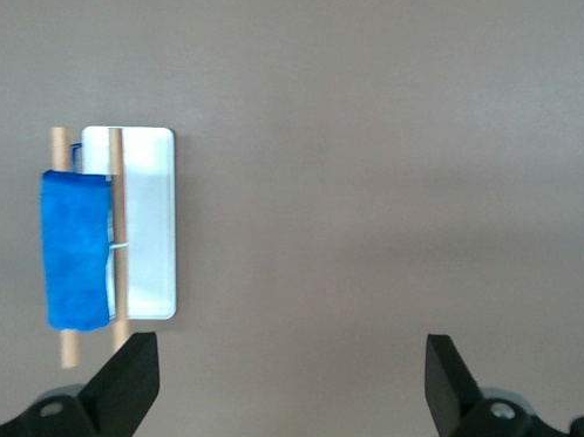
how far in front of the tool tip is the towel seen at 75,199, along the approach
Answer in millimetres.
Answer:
261 mm or so.
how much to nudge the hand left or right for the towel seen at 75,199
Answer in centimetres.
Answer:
Roughly 21.9 cm to the left.
